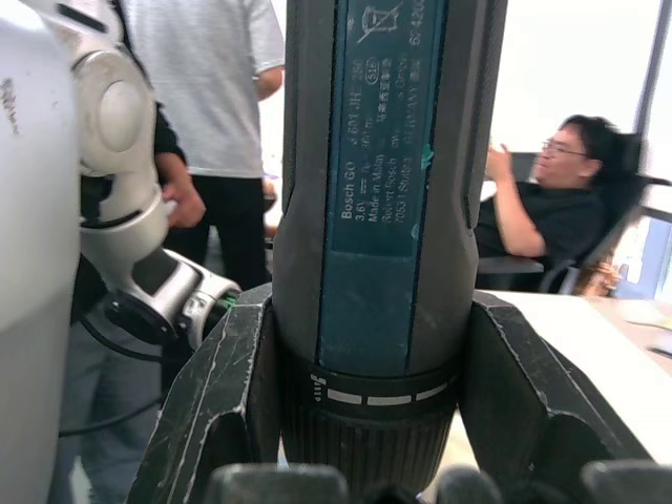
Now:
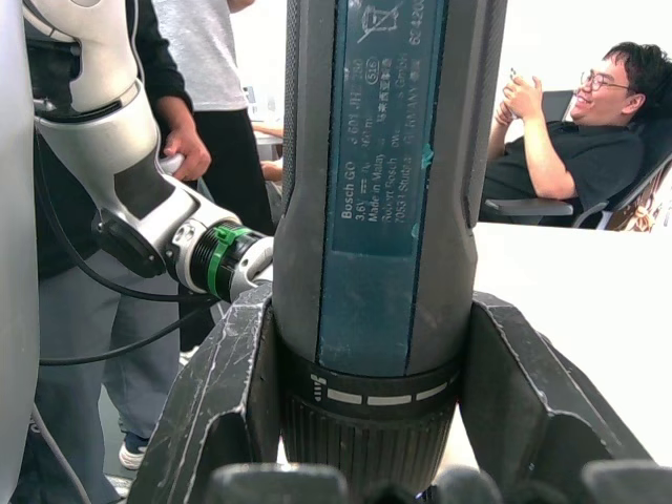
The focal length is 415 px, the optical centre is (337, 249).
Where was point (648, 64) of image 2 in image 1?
[599, 133]
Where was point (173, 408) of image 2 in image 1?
on the gripper
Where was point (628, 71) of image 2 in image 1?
[582, 140]
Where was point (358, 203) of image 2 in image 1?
moved
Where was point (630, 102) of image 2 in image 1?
[587, 166]
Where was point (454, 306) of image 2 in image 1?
on the gripper
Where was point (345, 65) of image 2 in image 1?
moved
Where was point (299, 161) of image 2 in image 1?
on the gripper
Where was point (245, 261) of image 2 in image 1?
hidden
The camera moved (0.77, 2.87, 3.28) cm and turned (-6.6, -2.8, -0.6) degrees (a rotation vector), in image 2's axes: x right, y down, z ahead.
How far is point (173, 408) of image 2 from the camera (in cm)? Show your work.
Match in image 1: it moves with the camera, so can't triangulate
Estimated depth ≈ 5.9 cm
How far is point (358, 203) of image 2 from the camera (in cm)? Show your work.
Match in image 1: it moved, so can't triangulate
Estimated depth ≈ 6.3 cm
